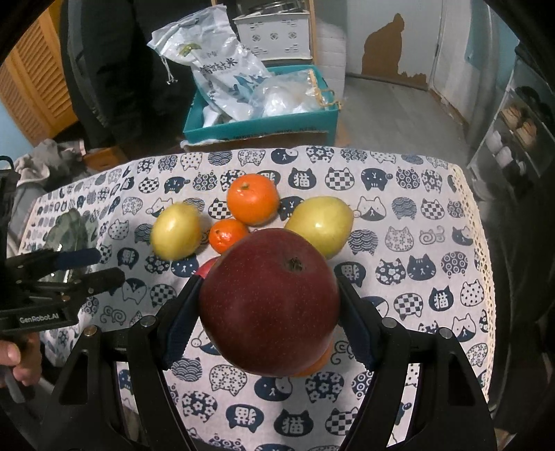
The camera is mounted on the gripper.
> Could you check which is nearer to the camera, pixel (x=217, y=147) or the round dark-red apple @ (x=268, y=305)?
the round dark-red apple @ (x=268, y=305)
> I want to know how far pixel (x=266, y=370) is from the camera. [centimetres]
7.7 centimetres
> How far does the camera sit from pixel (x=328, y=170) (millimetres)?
286 millimetres
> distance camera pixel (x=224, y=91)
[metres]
0.442 metres
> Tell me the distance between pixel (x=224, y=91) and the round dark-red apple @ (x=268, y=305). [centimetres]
52.2 centimetres
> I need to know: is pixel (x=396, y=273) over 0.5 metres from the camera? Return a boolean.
false
